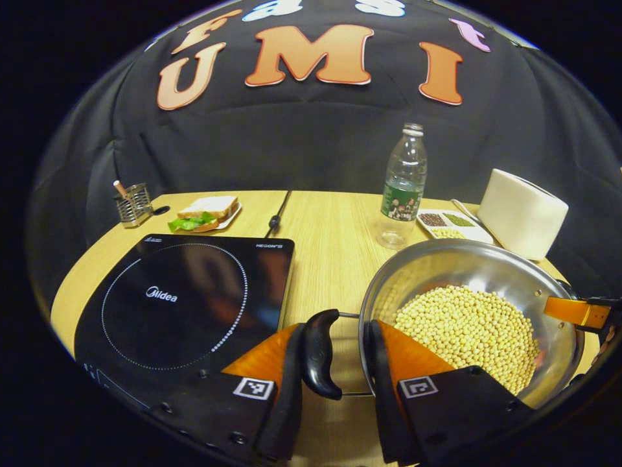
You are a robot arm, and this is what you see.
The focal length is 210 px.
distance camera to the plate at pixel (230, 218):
0.42m.
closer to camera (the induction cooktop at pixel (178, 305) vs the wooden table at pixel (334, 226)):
The induction cooktop.
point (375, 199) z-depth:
0.54m.
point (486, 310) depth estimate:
0.17m.
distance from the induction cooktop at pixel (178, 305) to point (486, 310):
0.35m.
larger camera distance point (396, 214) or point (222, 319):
Point (396, 214).
